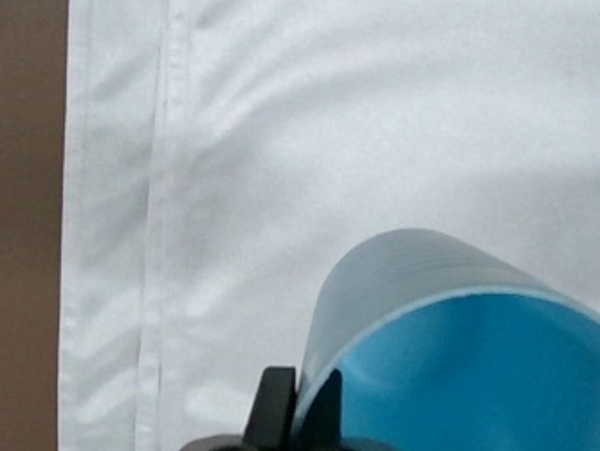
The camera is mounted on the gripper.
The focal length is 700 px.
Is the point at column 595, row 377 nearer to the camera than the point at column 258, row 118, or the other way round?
the point at column 595, row 377
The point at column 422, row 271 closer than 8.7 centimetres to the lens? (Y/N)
N
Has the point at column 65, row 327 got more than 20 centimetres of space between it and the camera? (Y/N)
Y
